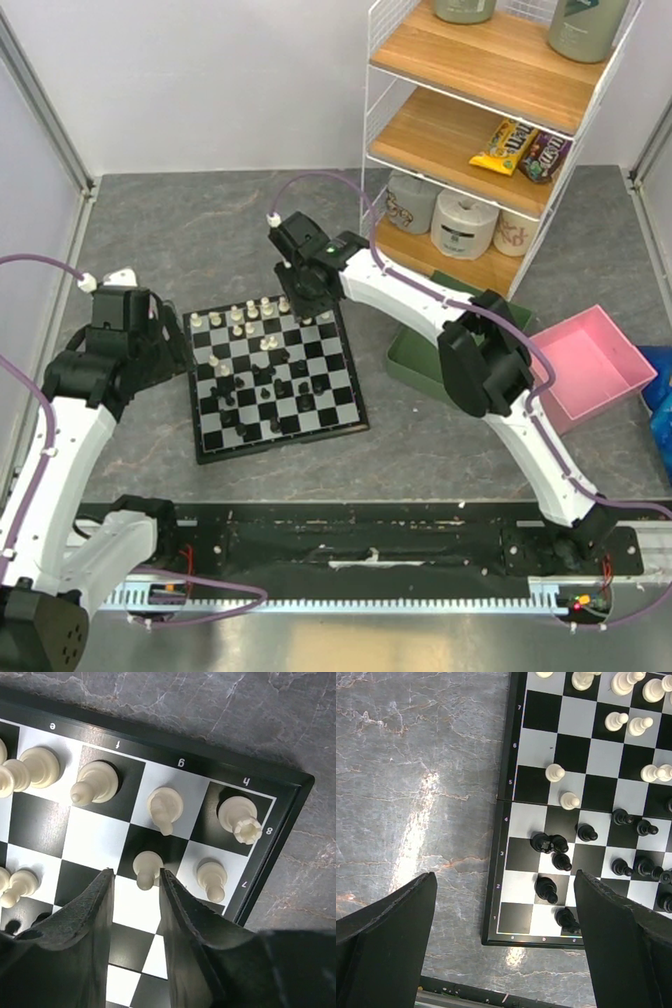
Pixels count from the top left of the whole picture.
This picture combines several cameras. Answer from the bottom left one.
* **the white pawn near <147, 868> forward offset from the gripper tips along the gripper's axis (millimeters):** 6
